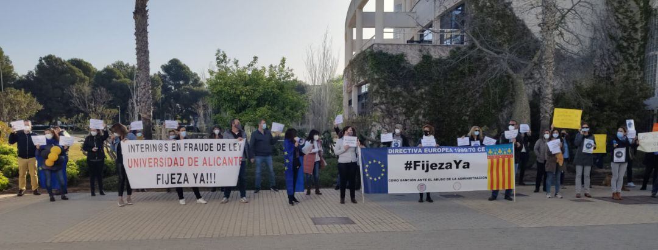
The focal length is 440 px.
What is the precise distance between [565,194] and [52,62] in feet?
228

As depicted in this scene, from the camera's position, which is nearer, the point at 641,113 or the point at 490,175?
the point at 490,175

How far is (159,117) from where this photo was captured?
6969 centimetres

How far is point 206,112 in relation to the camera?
4394 centimetres

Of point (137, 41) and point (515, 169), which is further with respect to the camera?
point (137, 41)

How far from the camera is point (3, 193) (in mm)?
11062

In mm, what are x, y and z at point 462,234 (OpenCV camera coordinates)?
(2094, 1717, 6871)

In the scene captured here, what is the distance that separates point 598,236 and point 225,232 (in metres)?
5.78

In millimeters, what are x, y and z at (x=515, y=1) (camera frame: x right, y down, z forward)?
(8397, -5562, 19734)

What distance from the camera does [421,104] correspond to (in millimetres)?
19625

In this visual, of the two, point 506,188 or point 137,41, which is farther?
point 137,41

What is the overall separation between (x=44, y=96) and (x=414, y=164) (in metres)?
66.5

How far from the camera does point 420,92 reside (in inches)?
774

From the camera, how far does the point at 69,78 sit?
2463 inches

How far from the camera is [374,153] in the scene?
9672 mm

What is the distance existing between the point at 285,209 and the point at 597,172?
11.2 meters

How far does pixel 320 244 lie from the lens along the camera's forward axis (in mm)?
6270

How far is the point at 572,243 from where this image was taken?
20.8 feet

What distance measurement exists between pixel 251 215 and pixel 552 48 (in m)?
11.6

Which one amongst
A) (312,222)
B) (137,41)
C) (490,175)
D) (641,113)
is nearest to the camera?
(312,222)

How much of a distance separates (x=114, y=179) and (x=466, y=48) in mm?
15021

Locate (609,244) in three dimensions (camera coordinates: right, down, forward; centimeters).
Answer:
(405, 172, 633)

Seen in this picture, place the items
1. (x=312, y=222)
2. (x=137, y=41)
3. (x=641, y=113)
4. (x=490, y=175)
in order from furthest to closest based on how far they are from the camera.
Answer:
(x=641, y=113), (x=137, y=41), (x=490, y=175), (x=312, y=222)
